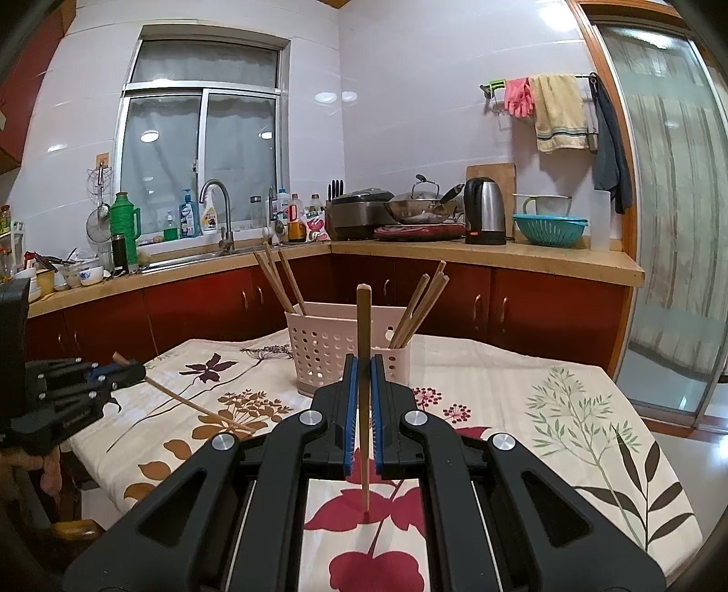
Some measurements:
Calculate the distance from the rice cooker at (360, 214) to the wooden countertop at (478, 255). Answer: I'd say 68.2 centimetres.
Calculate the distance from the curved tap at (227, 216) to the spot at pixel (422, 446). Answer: I'd say 146.0 centimetres.
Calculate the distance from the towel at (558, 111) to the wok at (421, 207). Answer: I'd say 73.1 centimetres.
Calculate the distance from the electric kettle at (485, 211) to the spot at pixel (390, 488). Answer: I'd say 82.7 centimetres.
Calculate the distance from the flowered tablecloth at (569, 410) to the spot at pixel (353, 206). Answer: I'd say 115.3 centimetres.
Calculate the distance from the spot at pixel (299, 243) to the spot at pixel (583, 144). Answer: I'd say 132.4 centimetres.
